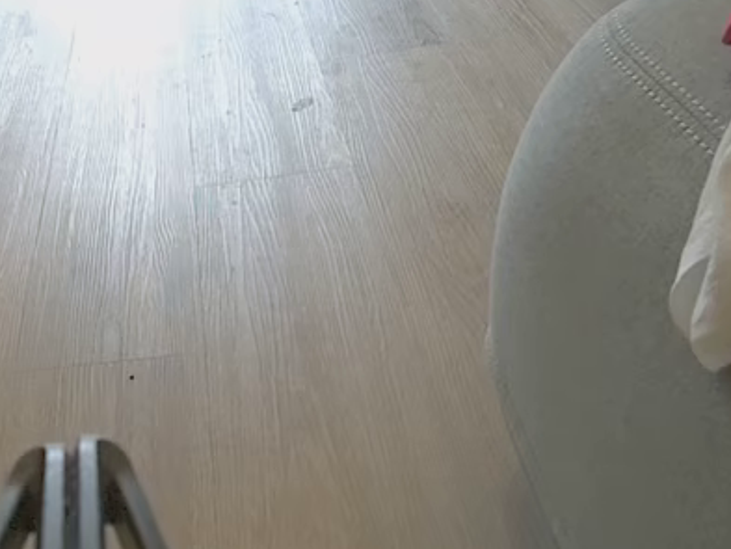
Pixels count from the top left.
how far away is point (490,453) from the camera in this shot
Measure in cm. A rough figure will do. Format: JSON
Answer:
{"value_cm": 74}
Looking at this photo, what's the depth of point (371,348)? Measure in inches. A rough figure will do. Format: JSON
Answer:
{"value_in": 33}
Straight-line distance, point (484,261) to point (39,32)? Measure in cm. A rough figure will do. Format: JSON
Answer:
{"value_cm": 97}
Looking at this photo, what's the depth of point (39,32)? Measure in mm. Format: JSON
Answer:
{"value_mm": 1529}
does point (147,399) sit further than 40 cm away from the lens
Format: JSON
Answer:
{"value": true}
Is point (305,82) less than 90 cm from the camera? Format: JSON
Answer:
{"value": false}
